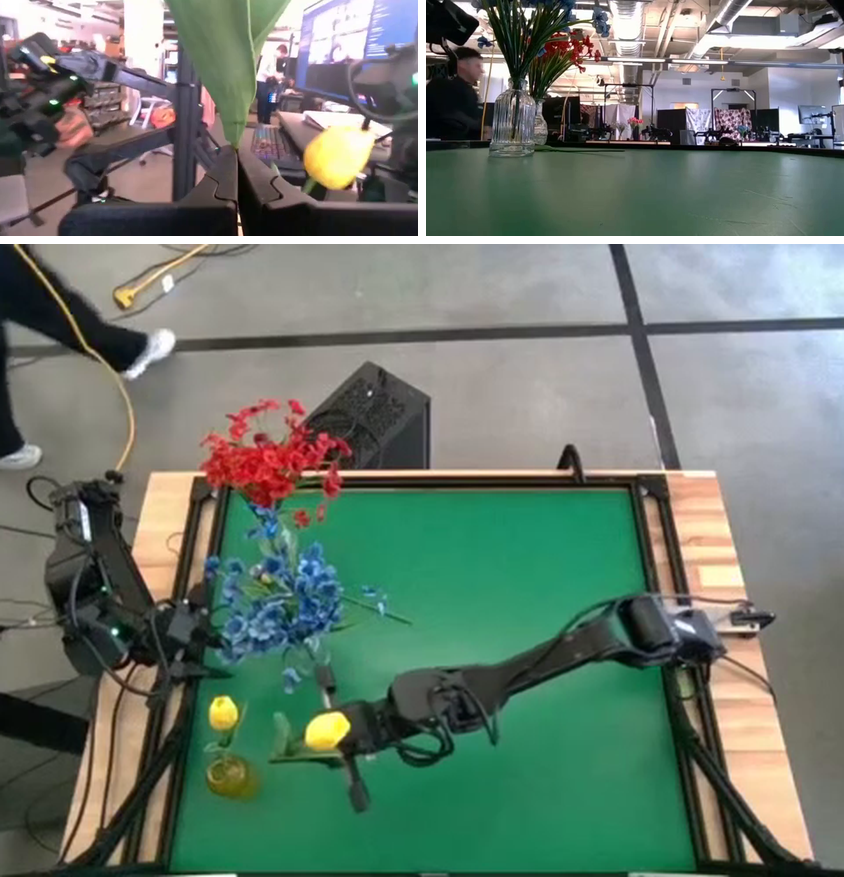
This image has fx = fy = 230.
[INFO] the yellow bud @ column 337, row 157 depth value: 14.7 centimetres
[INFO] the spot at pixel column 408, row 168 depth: 22.9 centimetres
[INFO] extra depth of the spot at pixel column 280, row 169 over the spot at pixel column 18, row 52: 26.4 centimetres
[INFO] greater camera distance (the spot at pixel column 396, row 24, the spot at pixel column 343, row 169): The spot at pixel column 396, row 24
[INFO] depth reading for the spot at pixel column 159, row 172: 254.7 centimetres
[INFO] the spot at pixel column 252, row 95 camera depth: 10.2 centimetres
